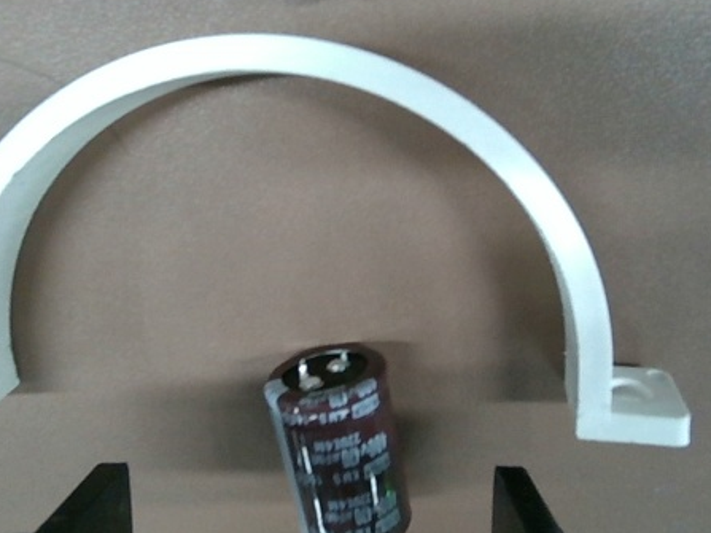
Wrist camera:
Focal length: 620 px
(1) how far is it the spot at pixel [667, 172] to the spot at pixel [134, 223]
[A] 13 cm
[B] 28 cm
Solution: [A] 13 cm
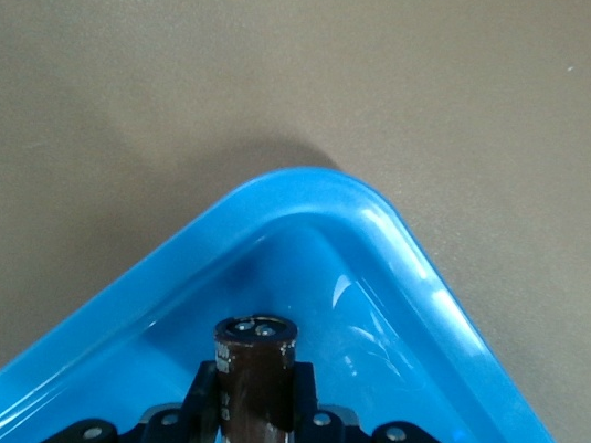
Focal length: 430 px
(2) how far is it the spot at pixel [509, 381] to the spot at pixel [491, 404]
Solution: 1 cm
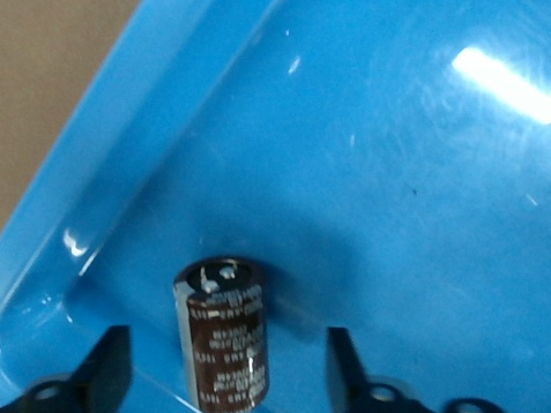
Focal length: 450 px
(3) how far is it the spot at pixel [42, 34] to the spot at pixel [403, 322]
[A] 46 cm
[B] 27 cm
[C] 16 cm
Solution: [C] 16 cm
